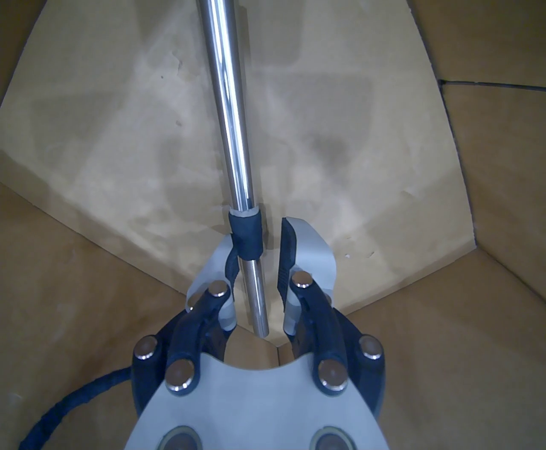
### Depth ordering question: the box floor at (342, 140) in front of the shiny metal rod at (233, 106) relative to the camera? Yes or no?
no

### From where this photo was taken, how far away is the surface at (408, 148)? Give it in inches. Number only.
4.7

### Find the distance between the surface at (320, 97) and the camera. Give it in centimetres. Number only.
10.3

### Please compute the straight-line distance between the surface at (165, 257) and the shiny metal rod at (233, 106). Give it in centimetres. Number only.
12.0

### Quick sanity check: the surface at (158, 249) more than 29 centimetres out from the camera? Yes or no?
no

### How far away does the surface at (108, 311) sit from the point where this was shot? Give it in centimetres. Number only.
12.9

